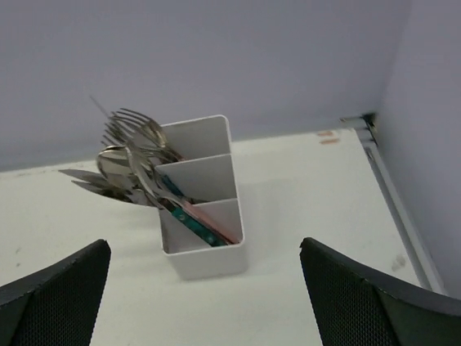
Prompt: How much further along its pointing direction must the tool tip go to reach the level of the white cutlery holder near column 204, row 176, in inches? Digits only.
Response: 7.8

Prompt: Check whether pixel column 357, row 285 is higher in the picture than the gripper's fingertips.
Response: no

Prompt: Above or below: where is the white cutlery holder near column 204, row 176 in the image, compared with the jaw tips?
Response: above

